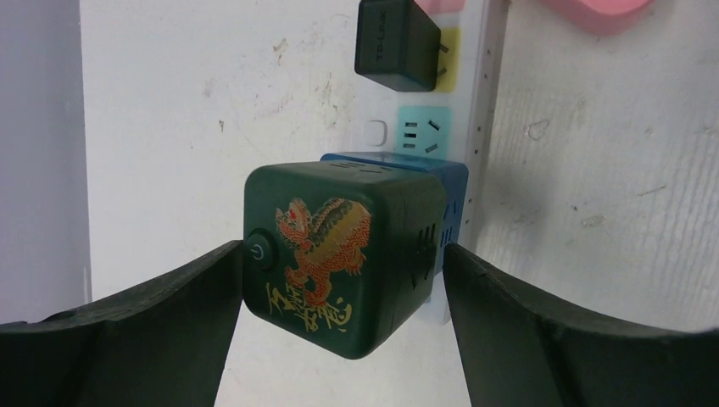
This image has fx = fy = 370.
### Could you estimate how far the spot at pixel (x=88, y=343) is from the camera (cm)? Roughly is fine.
It's 6 centimeters away.

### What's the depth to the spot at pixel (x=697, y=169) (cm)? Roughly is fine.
It's roughly 17 centimeters from the lens.

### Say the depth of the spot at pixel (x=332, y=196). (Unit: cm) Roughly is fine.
I'd say 11 centimeters.

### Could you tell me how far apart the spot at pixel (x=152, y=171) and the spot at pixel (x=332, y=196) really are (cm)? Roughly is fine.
roughly 39 centimeters

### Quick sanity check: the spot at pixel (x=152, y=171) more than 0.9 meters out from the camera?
No.

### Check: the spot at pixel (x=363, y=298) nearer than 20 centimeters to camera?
Yes.

